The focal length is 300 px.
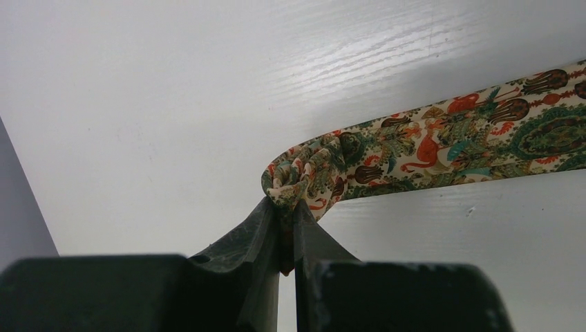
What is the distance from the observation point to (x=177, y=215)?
0.274m

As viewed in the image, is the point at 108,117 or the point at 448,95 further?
the point at 108,117

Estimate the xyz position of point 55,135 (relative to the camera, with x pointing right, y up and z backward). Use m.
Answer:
(-0.250, 0.036, -0.307)

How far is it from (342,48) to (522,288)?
184 millimetres

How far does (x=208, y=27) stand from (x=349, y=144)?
13.0cm

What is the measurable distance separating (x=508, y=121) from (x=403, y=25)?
0.076m

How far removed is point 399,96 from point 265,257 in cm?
13.6

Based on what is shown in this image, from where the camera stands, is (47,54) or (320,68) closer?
(320,68)

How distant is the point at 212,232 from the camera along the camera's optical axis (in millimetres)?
264

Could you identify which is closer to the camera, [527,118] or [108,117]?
[527,118]

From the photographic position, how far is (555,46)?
5.73 inches

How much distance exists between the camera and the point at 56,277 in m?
0.032

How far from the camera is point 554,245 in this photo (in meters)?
0.169

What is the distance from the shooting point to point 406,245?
0.662ft

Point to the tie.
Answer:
(442, 145)

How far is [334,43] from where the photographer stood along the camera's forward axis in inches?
7.21

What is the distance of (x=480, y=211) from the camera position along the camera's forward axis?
179 millimetres

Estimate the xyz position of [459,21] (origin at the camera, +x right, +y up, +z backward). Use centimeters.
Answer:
(8.6, 7.8, -15.7)
